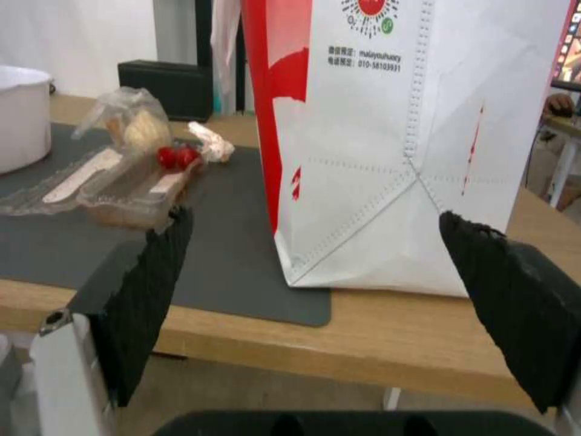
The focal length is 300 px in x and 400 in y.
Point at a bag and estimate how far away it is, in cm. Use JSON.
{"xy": [398, 108], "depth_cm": 23.8}
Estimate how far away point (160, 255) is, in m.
0.096
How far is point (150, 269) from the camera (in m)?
0.090
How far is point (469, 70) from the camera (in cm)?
23.0
